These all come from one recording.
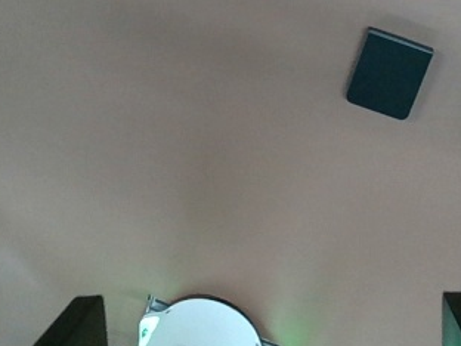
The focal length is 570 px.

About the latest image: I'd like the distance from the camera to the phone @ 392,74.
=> Roughly 60.5 cm from the viewpoint.
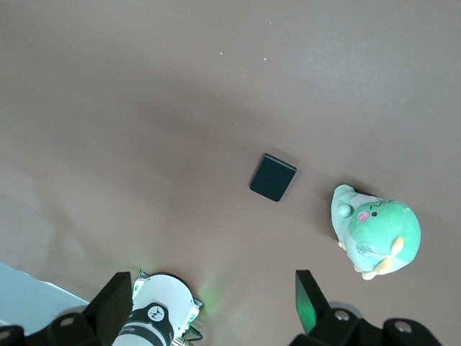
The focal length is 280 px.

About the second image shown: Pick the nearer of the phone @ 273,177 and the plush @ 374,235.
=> the plush
